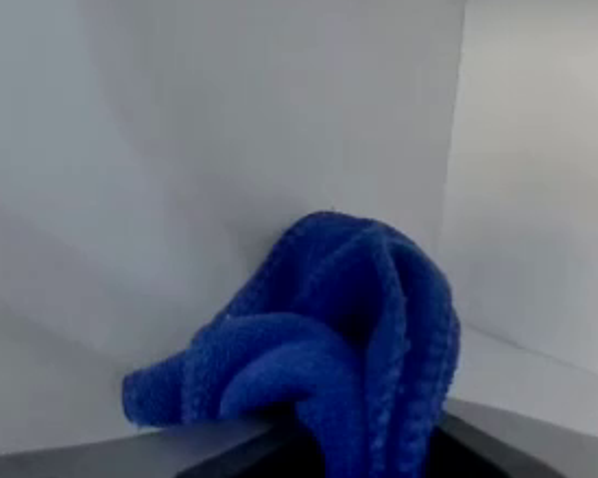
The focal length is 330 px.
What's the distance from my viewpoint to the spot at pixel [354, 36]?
About 10.9 centimeters from the camera.
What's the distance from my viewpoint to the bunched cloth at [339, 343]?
About 8.6 centimeters from the camera.
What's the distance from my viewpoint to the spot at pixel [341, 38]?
About 10.5 centimeters from the camera.
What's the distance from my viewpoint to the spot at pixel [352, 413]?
About 7.3 centimeters from the camera.
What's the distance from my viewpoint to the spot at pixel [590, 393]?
About 14.1 centimeters from the camera.
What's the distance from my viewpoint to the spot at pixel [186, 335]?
About 10.0 centimeters from the camera.
